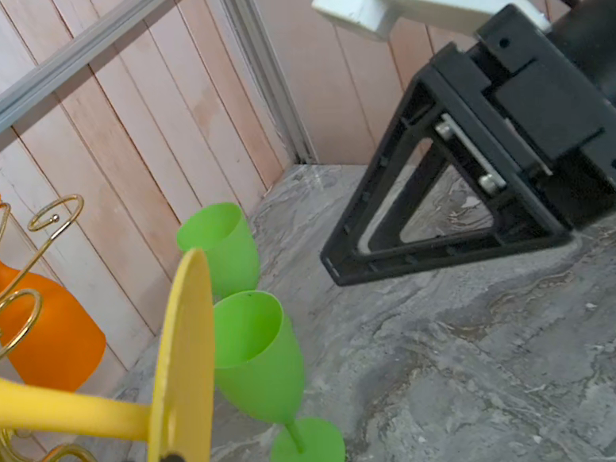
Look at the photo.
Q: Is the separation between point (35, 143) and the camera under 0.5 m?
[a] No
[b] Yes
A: [a]
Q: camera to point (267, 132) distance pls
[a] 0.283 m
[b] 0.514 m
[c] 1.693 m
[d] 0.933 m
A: [d]
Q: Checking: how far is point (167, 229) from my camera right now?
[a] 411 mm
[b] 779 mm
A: [b]
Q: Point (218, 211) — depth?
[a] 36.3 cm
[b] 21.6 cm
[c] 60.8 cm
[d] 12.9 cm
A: [c]
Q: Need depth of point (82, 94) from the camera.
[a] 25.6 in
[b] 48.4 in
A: [a]
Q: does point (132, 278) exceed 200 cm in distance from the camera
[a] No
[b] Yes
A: [a]
